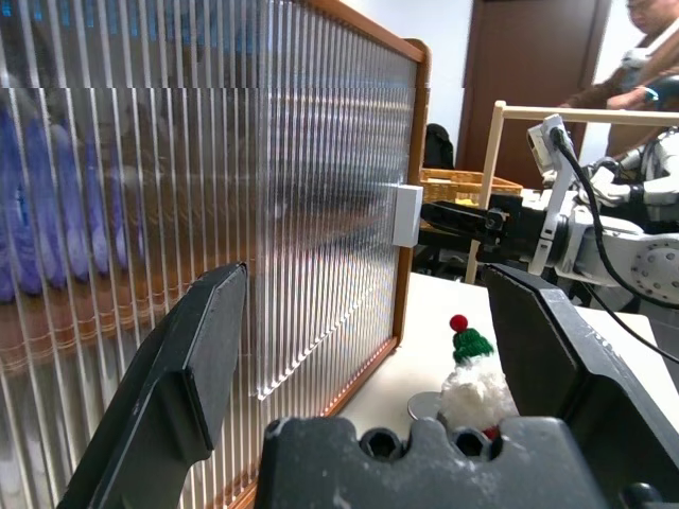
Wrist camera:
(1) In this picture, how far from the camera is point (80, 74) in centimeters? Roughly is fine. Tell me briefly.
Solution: Approximately 13 centimetres.
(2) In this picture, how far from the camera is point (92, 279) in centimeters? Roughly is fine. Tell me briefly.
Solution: Approximately 15 centimetres.
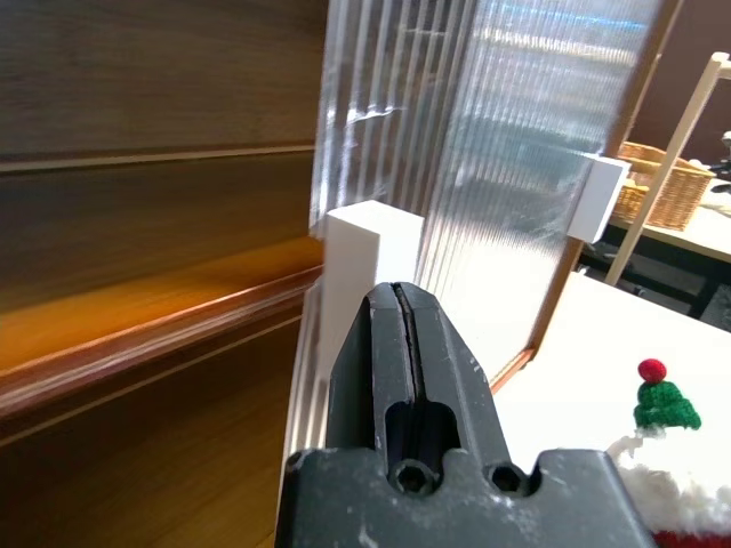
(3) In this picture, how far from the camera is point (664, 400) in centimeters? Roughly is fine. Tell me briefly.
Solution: Approximately 23 centimetres.
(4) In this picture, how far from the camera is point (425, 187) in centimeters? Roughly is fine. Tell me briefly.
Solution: Approximately 16 centimetres.
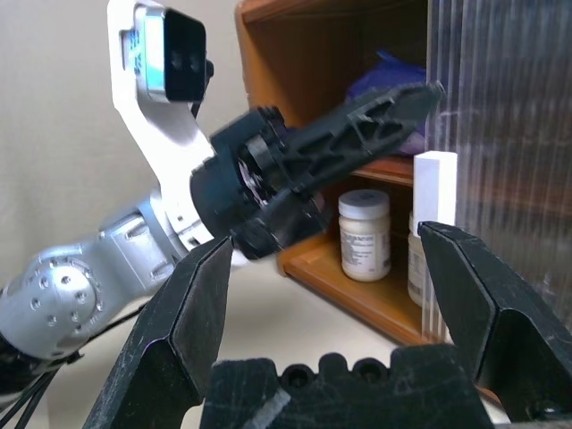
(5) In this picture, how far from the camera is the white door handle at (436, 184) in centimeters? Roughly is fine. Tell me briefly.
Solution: Approximately 25 centimetres.
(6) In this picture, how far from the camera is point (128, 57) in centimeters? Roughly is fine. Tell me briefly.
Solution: Approximately 15 centimetres.
